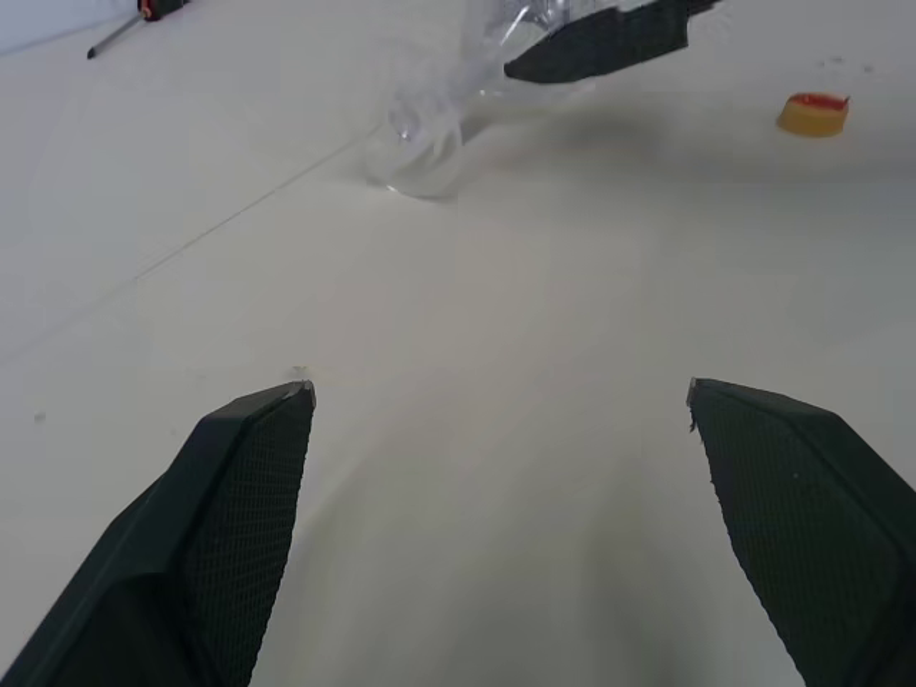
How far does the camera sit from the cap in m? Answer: Somewhere near 0.291 metres.
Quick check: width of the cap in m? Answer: I'd say 0.022 metres.
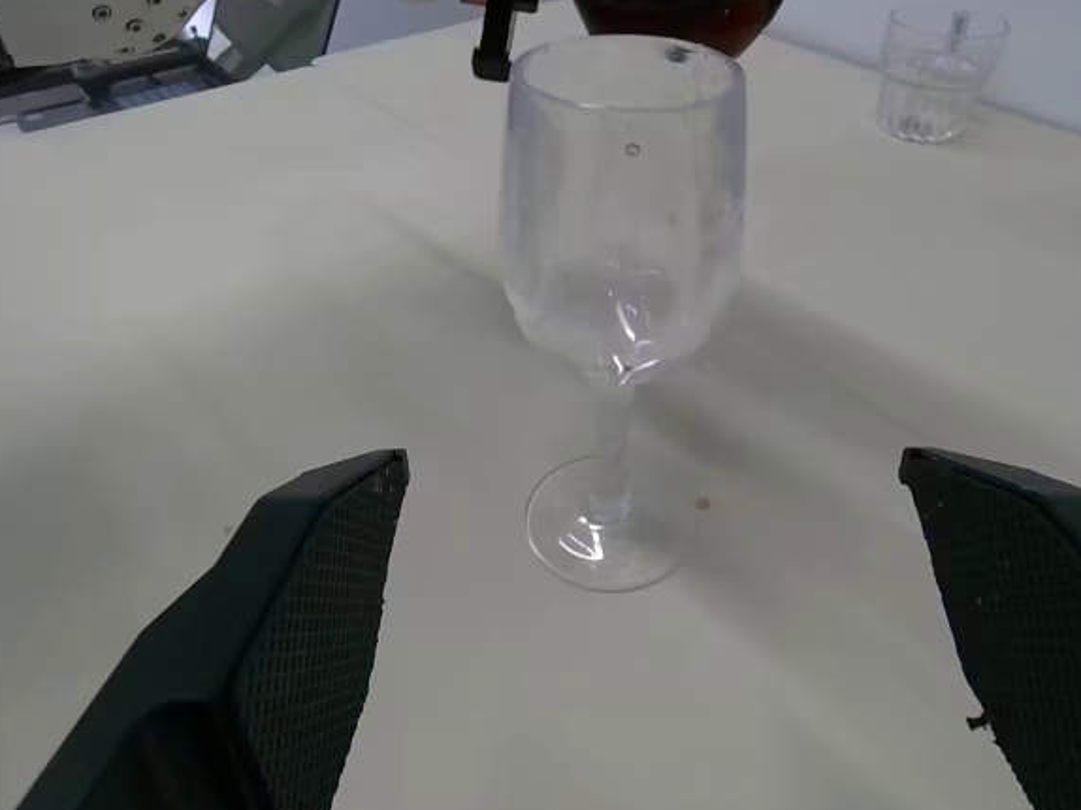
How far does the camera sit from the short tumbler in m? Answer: Somewhere near 0.527 metres.
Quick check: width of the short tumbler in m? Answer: I'd say 0.074 metres.
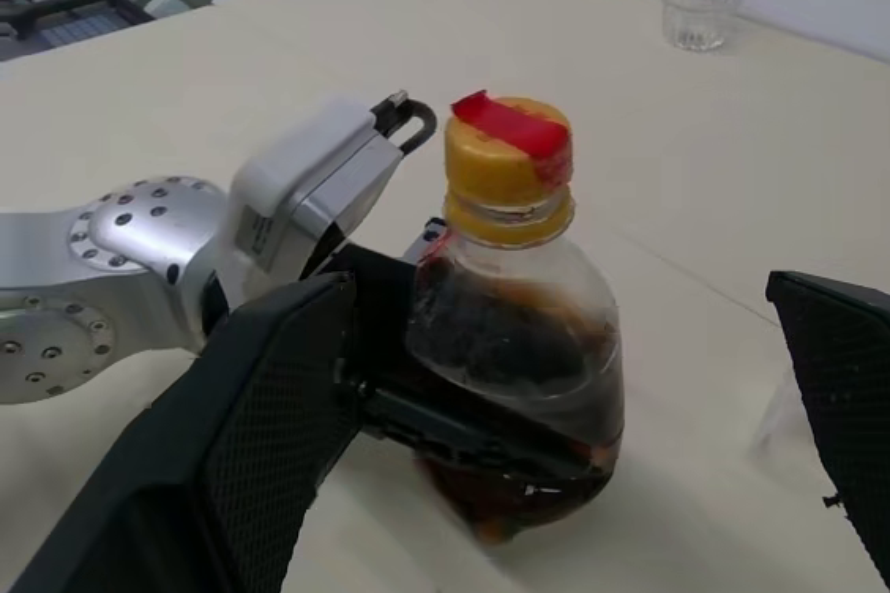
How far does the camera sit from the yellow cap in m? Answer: Somewhere near 0.127 metres.
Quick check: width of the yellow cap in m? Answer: I'd say 0.028 metres.
